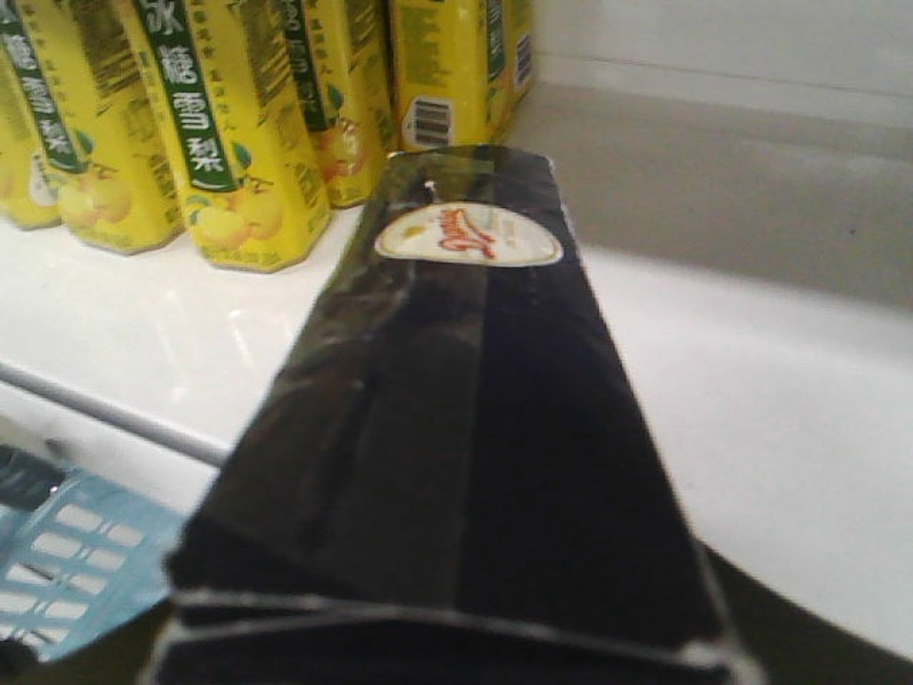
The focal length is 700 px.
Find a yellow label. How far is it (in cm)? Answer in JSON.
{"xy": [448, 42], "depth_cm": 36.5}
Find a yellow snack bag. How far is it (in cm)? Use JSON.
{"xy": [214, 57], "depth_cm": 27.8}
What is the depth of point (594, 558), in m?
0.072
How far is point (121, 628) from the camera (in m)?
0.067
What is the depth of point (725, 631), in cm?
6.6
